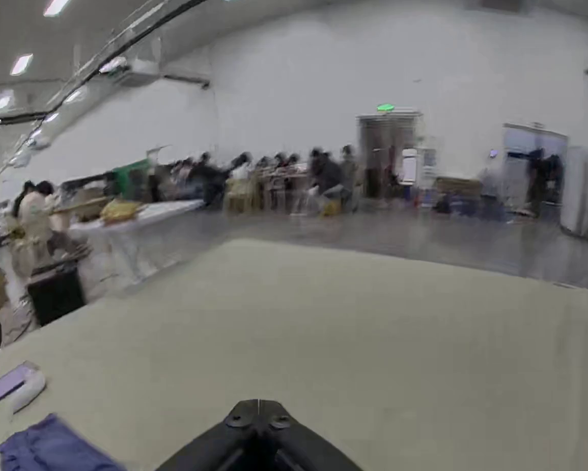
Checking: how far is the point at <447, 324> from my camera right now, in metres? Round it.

0.7

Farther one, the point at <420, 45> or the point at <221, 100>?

point at <221, 100>

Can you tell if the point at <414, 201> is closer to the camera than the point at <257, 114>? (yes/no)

Yes

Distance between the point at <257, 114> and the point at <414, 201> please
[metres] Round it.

4.7

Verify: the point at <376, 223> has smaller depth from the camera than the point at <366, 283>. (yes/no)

No

